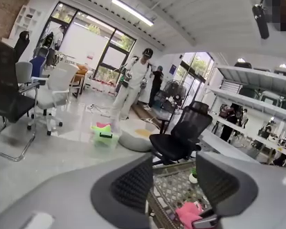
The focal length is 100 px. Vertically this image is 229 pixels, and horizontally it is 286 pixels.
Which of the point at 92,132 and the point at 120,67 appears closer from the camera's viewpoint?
the point at 92,132

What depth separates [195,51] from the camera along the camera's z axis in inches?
99.33

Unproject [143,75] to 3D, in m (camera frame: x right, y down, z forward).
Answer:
(-0.008, -0.726, 1.928)

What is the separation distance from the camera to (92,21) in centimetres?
286.9

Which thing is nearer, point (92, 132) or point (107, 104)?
point (92, 132)

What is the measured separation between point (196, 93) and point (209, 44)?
453.4 cm

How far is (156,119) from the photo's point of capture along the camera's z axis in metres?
3.036

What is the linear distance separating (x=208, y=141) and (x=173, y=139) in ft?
1.764

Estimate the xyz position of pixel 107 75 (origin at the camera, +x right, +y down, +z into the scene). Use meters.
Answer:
(-1.439, -1.489, 4.029)

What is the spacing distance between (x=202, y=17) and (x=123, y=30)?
9.695 ft

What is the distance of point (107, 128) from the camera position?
1463 millimetres

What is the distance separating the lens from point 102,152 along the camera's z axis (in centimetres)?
144.0

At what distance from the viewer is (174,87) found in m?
4.671

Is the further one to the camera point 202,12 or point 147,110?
point 147,110

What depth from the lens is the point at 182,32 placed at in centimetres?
214.5

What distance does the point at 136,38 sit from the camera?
3537 mm

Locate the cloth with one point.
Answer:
(187, 212)

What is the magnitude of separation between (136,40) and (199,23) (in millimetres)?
2617
